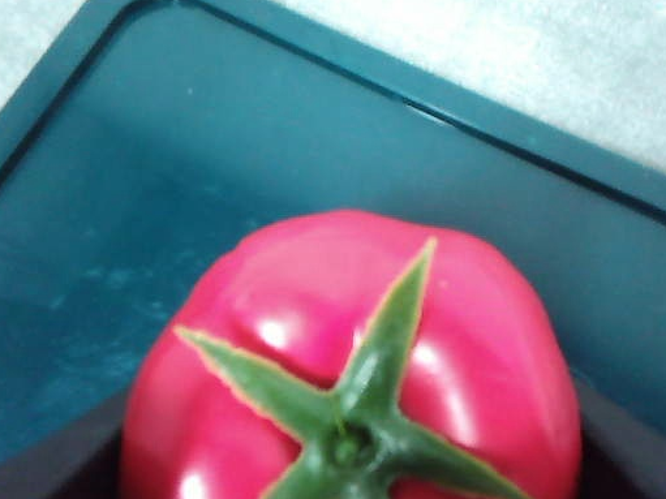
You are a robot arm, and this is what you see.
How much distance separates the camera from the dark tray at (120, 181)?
16.6 cm
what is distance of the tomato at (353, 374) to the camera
7.1 cm
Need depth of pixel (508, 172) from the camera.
15.6 cm
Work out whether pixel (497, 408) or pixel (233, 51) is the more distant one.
pixel (233, 51)
